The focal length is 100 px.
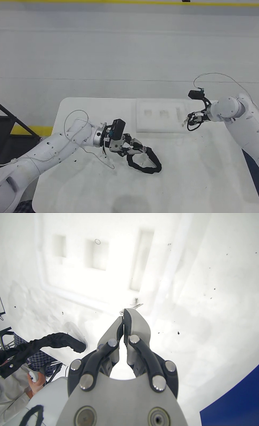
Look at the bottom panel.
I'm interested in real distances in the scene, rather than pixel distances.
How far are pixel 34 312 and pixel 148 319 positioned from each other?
449 millimetres

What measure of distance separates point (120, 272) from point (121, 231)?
0.202 feet

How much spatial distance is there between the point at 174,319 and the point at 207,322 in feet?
0.21

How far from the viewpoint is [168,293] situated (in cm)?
18.5

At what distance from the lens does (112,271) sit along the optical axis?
6.91 inches

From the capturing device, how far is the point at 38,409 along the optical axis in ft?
1.14

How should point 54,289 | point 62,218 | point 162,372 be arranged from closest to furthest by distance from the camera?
point 162,372 < point 62,218 < point 54,289

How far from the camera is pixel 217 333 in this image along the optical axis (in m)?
0.18

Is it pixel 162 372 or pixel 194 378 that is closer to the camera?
pixel 162 372

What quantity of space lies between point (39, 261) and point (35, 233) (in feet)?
0.19

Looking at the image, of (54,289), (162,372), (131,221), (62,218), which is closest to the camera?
(162,372)

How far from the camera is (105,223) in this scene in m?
0.15

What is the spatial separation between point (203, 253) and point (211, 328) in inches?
5.52

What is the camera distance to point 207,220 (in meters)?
0.12

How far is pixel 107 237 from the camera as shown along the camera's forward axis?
0.15 m

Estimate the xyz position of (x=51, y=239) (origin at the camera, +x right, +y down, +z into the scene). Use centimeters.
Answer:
(-15.7, -16.4, 19.0)

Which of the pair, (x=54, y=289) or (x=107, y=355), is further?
(x=54, y=289)

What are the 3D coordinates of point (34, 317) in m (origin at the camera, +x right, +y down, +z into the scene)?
(-0.384, 0.007, 0.390)

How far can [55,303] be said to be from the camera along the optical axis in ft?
1.01

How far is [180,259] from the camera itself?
0.16 metres

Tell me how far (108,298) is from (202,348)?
23.4cm

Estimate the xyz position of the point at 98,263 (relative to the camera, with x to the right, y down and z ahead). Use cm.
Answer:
(-5.0, -10.0, 17.9)

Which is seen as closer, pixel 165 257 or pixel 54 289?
pixel 165 257
